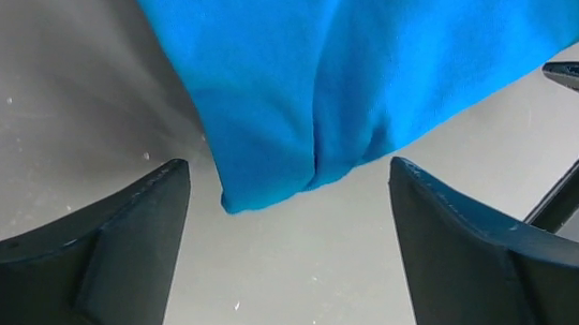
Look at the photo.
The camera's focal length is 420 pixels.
end effector advance needed to reach the blue cloth near 337,1 (inches): 0.9
side shift to align with the blue cloth near 337,1 (inches; count left as positive): -0.5
